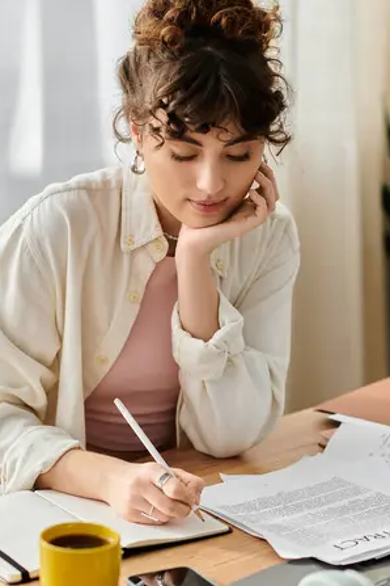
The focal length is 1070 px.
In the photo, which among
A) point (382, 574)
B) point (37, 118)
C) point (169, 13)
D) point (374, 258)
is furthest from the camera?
point (374, 258)

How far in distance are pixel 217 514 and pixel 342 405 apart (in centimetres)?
51

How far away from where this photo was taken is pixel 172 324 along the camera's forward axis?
4.92 ft

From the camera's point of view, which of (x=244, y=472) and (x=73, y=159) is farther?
(x=73, y=159)

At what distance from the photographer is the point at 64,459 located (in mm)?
1264

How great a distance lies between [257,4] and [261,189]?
25 centimetres

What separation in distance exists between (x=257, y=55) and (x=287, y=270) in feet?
1.21

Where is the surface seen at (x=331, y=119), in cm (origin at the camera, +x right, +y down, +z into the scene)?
(32, -41, 252)

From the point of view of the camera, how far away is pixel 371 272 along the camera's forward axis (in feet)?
8.91

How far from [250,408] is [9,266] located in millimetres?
383

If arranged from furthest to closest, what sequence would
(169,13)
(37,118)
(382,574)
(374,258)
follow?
(374,258) → (37,118) → (169,13) → (382,574)

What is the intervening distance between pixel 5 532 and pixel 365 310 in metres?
1.74

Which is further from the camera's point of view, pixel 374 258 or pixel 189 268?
pixel 374 258

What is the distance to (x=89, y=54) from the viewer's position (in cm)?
210

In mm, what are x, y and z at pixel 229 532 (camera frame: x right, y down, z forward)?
(38, 262, 1165)

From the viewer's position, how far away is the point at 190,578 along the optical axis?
3.33ft

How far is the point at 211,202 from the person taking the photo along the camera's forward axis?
1.43 m

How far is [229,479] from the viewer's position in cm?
134

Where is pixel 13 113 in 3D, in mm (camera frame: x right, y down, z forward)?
(-340, -337, 2017)

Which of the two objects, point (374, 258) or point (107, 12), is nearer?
point (107, 12)

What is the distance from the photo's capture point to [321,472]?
1346mm

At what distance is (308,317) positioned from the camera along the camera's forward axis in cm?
260

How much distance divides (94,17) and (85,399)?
88 cm
